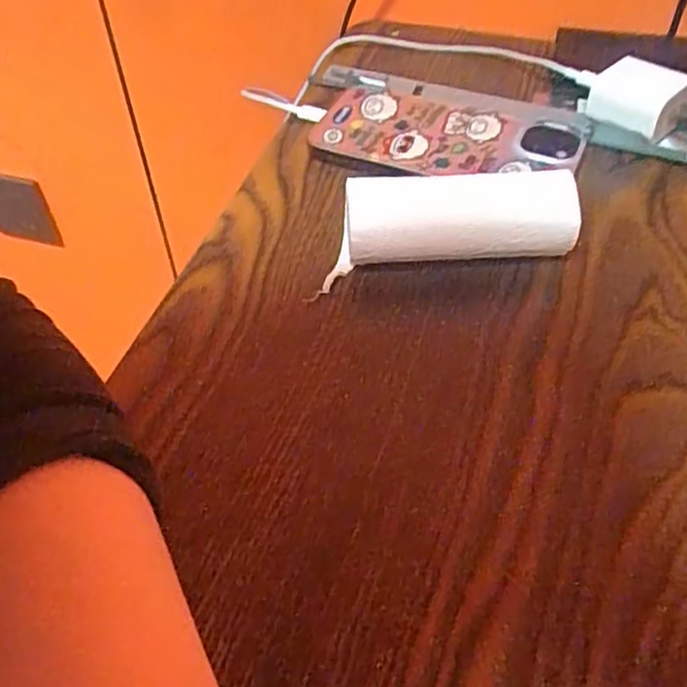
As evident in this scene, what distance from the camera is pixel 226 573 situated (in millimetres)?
236

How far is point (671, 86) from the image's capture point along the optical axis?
0.343 metres

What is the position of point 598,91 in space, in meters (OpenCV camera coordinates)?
(0.135, -0.133, 0.367)

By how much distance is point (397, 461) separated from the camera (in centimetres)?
26.3

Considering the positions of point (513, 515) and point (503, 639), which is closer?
point (503, 639)

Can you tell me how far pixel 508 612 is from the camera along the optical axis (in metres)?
0.226

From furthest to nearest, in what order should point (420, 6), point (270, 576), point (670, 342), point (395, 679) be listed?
point (420, 6)
point (670, 342)
point (270, 576)
point (395, 679)

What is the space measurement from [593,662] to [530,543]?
4.1 cm

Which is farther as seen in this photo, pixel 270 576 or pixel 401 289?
pixel 401 289

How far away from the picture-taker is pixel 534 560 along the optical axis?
0.237m

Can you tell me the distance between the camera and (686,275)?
32.0 cm

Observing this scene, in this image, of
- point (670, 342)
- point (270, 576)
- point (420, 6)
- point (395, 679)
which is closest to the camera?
point (395, 679)

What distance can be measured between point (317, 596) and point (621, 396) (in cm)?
14.4

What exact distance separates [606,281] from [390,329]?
0.344 feet

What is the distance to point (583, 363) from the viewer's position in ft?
0.942

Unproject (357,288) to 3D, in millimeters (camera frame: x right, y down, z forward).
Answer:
(6, -25, 318)

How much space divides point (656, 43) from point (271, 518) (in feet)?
1.156

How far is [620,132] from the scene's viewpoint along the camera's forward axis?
0.365m

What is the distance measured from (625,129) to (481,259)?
0.394 feet

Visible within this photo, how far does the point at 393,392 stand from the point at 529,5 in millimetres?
288

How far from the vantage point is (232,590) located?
0.764ft

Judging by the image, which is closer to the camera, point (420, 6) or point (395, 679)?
point (395, 679)

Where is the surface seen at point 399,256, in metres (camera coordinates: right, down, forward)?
(0.026, -0.040, 0.318)
